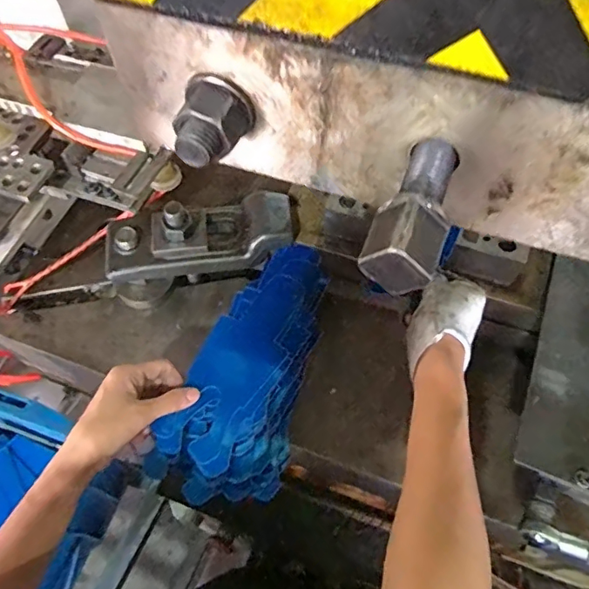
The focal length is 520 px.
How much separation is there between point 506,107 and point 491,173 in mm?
43

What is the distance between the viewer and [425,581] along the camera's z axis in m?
0.29

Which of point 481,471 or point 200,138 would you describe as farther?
point 481,471

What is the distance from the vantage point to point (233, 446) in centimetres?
44.3

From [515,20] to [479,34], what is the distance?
15 mm

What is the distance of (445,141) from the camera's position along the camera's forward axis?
0.897ft

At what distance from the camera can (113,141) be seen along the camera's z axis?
1.537 feet

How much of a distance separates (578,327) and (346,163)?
31.1cm

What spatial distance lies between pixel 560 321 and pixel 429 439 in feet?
0.71

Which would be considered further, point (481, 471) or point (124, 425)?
point (481, 471)

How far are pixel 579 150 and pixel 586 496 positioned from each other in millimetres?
313

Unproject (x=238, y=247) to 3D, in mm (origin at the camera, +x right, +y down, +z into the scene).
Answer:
(-59, -50, 543)

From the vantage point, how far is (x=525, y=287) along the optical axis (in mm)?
512

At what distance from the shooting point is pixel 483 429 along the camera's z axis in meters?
0.52

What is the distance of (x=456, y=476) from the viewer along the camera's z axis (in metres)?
0.33

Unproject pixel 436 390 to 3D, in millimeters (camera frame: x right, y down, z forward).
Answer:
(103, 70, 376)

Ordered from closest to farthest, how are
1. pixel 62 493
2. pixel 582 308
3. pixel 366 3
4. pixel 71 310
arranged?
pixel 366 3
pixel 62 493
pixel 582 308
pixel 71 310

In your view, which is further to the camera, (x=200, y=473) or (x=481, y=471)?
(x=481, y=471)

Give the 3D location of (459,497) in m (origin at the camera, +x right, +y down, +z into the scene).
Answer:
(0.101, 0.124, 0.317)

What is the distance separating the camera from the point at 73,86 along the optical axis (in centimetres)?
49.1

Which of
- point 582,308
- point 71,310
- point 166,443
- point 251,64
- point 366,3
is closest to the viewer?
point 366,3

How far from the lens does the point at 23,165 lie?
1.825ft

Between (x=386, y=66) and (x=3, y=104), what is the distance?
0.41 metres
